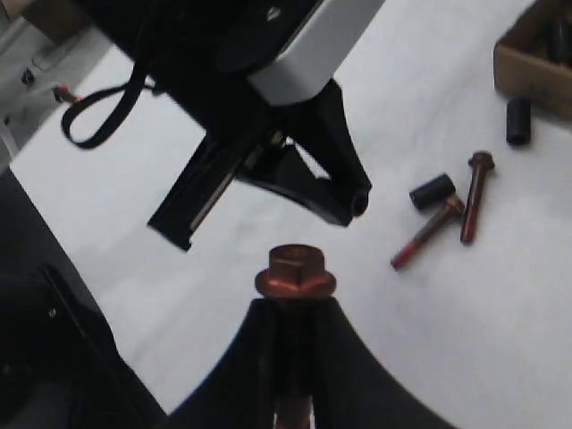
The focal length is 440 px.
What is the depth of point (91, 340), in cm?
43.7
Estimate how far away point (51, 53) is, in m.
2.236
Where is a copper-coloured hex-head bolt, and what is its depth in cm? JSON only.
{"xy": [297, 274], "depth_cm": 10.1}
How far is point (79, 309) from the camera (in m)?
0.463
